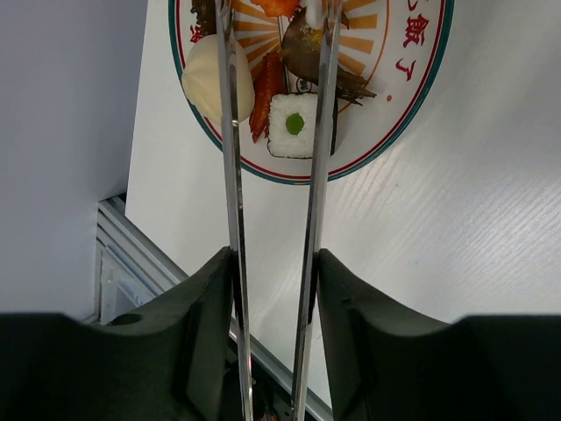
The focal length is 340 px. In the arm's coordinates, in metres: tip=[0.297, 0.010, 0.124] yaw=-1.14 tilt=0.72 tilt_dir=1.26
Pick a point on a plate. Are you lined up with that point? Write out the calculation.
Plate: pixel (394, 39)
Spot straight below the gripper: (369, 187)
Gap right in the picture ≈ 0.009 m
Gap up in the picture ≈ 0.092 m
Picture right, in the arm's axes = (cos(yaw), sin(yaw)) = (cos(-1.14), sin(-1.14)) = (0.418, -0.909)
Picture up, in the arm's axes = (-sin(yaw), cos(yaw)) = (0.909, 0.418)
Move = gap right * picture right + gap up * picture up = 0.009 * (0.418, -0.909) + 0.092 * (0.909, 0.418) = (0.087, 0.030) m
New position = tip + move = (0.297, 0.010) + (0.087, 0.030) = (0.384, 0.040) m
Length of the move = sqrt(0.087^2 + 0.030^2) = 0.092 m
Lined up (within 0.02 m)? 0.092 >= 0.02, so no
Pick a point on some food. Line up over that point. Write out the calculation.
Food: pixel (269, 83)
Spot straight below the gripper: (369, 187)
Gap right in the picture ≈ -0.068 m
Gap up in the picture ≈ 0.066 m
Picture right, in the arm's axes = (cos(yaw), sin(yaw)) = (cos(-1.14), sin(-1.14)) = (0.418, -0.909)
Picture up, in the arm's axes = (-sin(yaw), cos(yaw)) = (0.909, 0.418)
Move = gap right * picture right + gap up * picture up = -0.068 * (0.418, -0.909) + 0.066 * (0.909, 0.418) = (0.032, 0.089) m
New position = tip + move = (0.297, 0.010) + (0.032, 0.089) = (0.329, 0.099) m
Length of the move = sqrt(0.032^2 + 0.089^2) = 0.095 m
Lined up before moving (within 0.02 m)? 0.095 >= 0.02, so no
